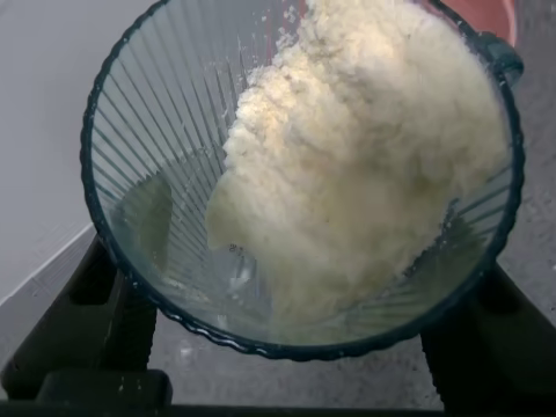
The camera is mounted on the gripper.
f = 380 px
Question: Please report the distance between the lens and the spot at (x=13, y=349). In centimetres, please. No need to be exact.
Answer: 51 cm

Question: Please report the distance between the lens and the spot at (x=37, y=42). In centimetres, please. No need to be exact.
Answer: 31 cm

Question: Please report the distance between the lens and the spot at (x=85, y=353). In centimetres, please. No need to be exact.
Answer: 7 cm

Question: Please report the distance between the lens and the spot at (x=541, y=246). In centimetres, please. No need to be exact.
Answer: 23 cm

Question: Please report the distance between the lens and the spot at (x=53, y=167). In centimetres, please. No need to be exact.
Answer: 41 cm

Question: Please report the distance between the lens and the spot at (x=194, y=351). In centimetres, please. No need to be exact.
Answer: 35 cm

